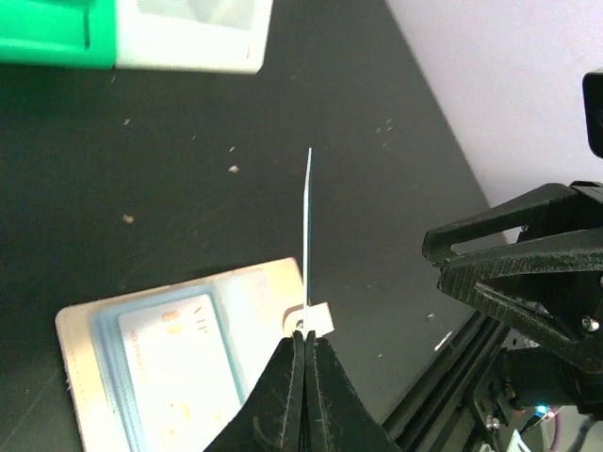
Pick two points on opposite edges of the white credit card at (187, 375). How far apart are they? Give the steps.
Real size ≈ 5.2 cm
Opposite edges: (133, 388), (229, 366)
Size in pixels = √((229 − 133)² + (388 − 366)²) = 98 px
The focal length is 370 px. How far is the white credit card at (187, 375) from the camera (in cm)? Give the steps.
Depth = focal length × real size ÷ size in pixels = 370 × 5.2 ÷ 98 = 19.6 cm
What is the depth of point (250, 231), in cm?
27.1
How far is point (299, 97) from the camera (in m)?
0.373
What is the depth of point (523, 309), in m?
0.166
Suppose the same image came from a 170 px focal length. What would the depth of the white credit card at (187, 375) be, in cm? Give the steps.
Depth = focal length × real size ÷ size in pixels = 170 × 5.2 ÷ 98 = 9.0 cm
